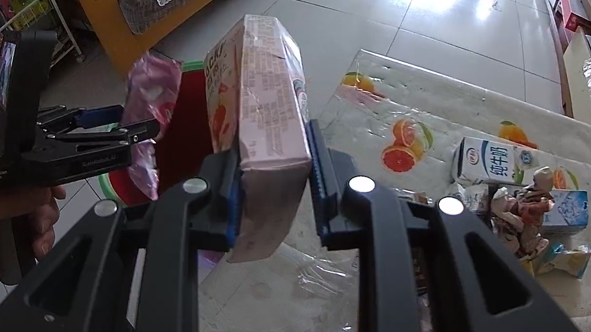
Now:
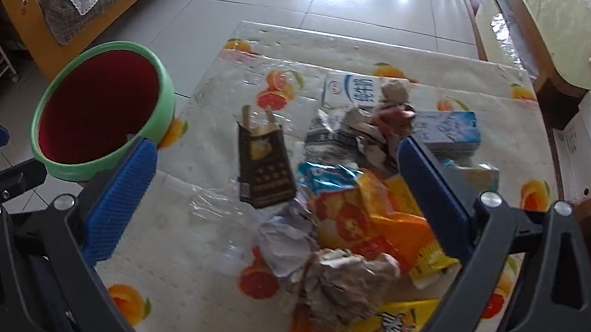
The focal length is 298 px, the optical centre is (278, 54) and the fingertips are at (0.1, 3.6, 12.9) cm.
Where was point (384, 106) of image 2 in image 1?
[530, 195]
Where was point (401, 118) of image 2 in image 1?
[544, 210]
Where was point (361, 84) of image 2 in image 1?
[497, 154]
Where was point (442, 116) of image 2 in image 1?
[562, 196]
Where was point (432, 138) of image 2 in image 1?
[552, 220]
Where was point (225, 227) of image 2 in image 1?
[335, 304]
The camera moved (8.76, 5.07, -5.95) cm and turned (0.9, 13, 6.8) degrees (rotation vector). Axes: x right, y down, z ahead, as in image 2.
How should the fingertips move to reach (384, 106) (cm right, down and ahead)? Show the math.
Match in image 1: (530, 195)
Lens distortion: too large to triangulate
Estimated depth: about 26.3 cm
Right of the camera: about 9.9 cm
Down from the camera: about 4.9 cm
Offset = (right, down, depth) - fingertips = (9.9, 4.9, 26.3) - (0.1, 3.6, 12.9) = (9.8, 1.3, 13.4) cm
Between the fingers? no
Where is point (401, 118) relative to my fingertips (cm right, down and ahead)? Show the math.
Match in image 1: (544, 210)
Lens distortion: too large to triangulate
Estimated depth: about 25.1 cm
Right of the camera: about 11.2 cm
Down from the camera: about 5.9 cm
Offset = (right, down, depth) - fingertips = (11.2, 5.9, 25.1) - (0.1, 3.6, 12.9) = (11.1, 2.3, 12.2) cm
Between the fingers? no
